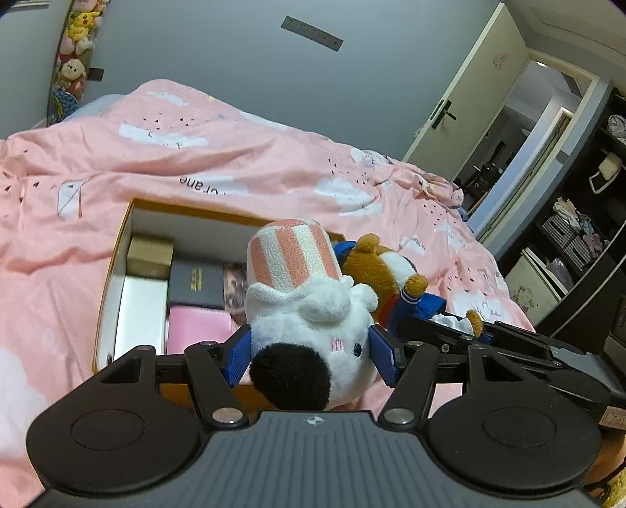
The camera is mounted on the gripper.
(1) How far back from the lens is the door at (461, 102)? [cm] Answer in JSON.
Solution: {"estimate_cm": 173.5}
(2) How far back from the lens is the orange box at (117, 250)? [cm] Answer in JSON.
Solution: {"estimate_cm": 24.9}
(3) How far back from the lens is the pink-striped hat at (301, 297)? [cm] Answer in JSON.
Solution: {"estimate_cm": 14.0}
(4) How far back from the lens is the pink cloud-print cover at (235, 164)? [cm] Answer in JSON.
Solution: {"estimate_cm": 58.5}
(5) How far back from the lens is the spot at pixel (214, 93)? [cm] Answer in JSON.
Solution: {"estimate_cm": 156.1}
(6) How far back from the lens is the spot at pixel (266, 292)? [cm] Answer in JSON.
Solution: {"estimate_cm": 14.4}
